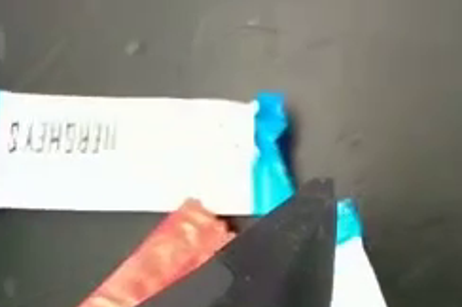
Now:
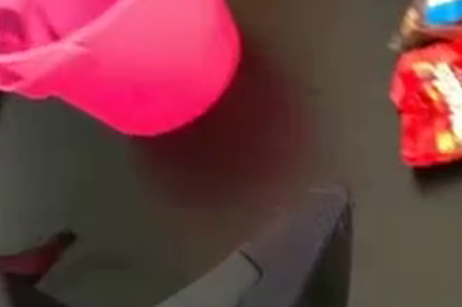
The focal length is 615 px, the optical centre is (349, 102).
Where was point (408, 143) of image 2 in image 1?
out of view
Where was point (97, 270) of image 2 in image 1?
out of view
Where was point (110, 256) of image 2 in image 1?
out of view
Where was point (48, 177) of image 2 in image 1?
out of view
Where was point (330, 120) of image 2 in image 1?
out of view
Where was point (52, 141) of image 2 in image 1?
out of view
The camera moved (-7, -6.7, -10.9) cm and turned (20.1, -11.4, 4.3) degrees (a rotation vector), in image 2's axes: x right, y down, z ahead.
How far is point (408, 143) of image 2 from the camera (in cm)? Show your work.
Match in image 1: out of view, so can't triangulate
Depth ~ 33.2 cm
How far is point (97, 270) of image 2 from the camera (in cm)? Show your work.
Match in image 1: out of view, so can't triangulate
Depth ~ 36.2 cm
